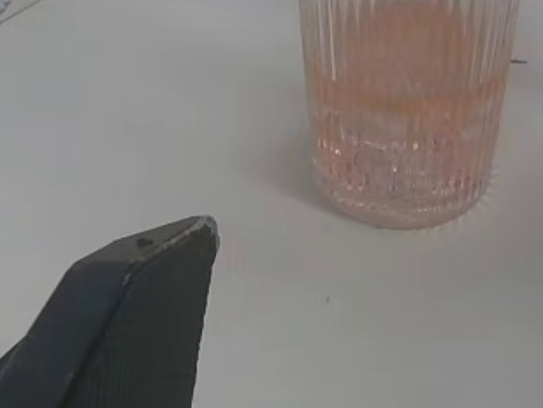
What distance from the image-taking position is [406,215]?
0.746ft

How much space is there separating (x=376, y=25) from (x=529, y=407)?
11.2 centimetres

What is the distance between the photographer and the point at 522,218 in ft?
0.759

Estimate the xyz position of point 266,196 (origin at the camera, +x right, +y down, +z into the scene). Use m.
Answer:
(-0.001, -0.003, 0.254)

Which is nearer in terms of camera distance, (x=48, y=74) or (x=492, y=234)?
(x=492, y=234)

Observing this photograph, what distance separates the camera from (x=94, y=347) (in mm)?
69

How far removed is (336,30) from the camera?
18.6 centimetres

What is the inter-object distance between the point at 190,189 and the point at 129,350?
7.41 inches

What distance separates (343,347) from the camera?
0.208 meters

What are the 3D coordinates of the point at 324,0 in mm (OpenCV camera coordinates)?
(14, -54, 184)

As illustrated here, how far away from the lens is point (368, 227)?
0.238 metres

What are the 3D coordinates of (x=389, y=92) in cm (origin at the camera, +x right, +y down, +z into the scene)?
(3.3, -3.1, 19.0)

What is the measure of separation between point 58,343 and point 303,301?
156mm

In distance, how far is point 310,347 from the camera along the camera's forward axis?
0.210m

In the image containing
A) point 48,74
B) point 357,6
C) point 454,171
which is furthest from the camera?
point 48,74

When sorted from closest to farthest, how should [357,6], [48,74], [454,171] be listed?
1. [357,6]
2. [454,171]
3. [48,74]

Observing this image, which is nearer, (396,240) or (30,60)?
(396,240)

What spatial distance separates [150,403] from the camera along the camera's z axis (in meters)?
0.079

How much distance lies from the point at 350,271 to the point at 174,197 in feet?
0.237

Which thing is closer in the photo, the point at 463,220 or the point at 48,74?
the point at 463,220

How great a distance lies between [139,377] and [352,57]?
0.131 metres

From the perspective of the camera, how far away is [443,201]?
8.99 inches

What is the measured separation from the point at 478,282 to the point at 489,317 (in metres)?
0.014
